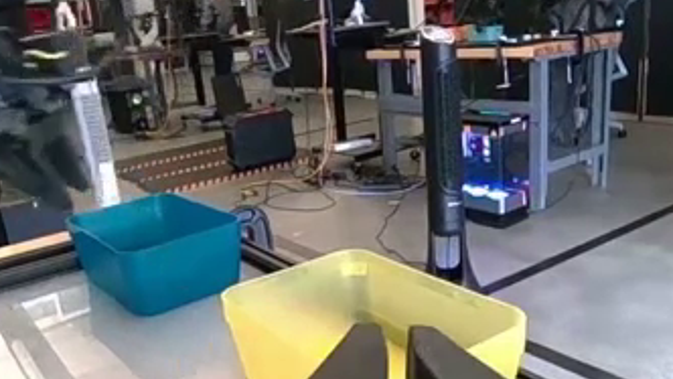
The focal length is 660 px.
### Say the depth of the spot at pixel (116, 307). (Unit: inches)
The camera is 24.7 inches from the spot at pixel (116, 307).

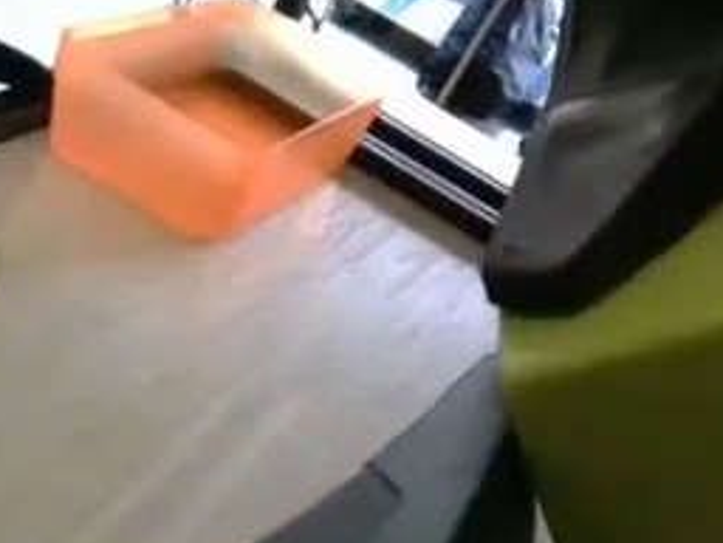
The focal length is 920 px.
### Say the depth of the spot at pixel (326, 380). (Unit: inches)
The camera is 18.6 inches from the spot at pixel (326, 380).

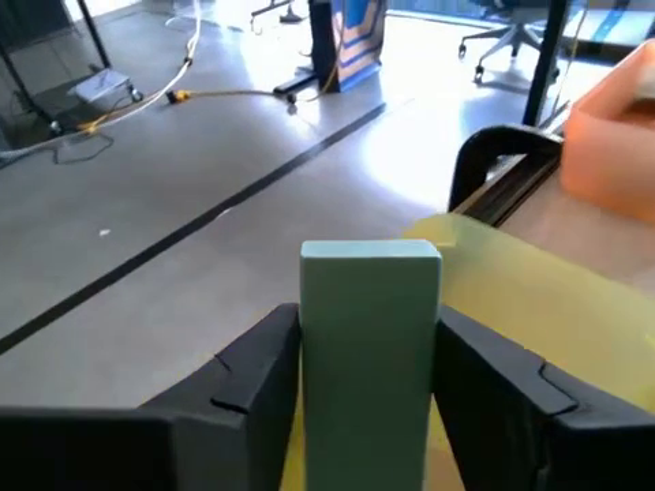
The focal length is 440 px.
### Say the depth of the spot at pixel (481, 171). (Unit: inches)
The camera is 15.1 inches from the spot at pixel (481, 171).

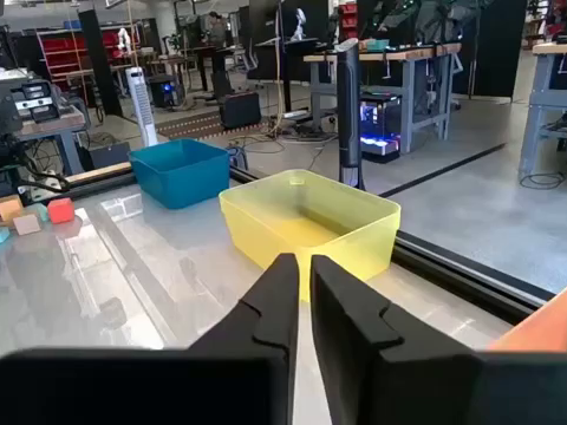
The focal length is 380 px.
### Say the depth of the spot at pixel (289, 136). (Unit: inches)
The camera is 176.5 inches from the spot at pixel (289, 136).

